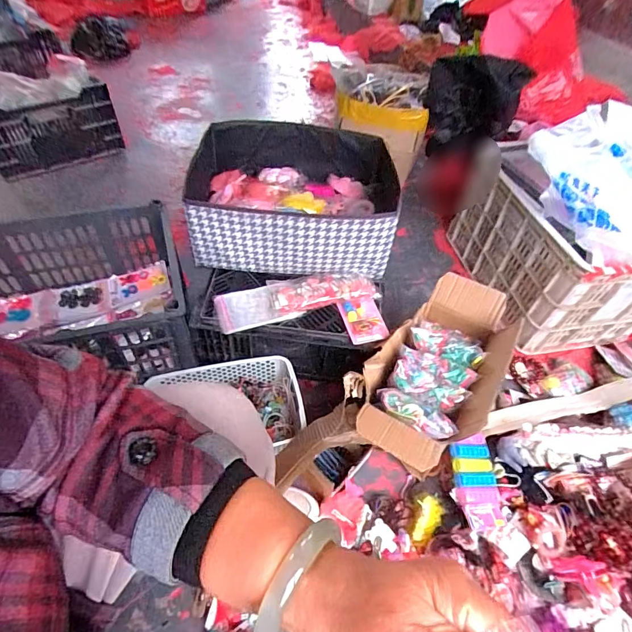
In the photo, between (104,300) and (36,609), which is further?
(104,300)

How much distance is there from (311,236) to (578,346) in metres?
0.790

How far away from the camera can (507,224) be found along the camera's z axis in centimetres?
100.0

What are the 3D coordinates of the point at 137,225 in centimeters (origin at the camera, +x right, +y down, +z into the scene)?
(-41.2, -20.7, 92.5)

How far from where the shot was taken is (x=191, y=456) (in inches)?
10.20

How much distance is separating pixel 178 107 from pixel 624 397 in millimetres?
2031

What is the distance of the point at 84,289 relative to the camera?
97.5 centimetres

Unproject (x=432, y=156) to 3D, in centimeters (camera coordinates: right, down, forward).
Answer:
(43.1, -59.1, 148.9)

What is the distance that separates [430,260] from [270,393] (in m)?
0.656

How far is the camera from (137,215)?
0.891 metres

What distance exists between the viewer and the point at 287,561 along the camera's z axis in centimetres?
22.1

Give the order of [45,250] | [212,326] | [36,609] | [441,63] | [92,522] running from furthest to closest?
[441,63] → [45,250] → [212,326] → [92,522] → [36,609]

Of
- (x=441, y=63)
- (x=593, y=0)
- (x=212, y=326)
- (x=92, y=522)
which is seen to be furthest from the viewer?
(x=593, y=0)

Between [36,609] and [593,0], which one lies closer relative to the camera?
[36,609]

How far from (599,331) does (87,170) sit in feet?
5.625

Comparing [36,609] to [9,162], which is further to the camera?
[9,162]

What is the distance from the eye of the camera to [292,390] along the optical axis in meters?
0.850

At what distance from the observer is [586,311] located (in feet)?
3.015

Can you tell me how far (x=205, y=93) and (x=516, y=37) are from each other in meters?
1.463

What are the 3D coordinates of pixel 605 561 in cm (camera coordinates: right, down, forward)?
(48.5, 41.1, 67.2)

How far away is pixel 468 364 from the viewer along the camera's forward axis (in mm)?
734

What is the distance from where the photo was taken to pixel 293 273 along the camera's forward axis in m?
0.868

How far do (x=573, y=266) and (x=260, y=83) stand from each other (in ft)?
6.067
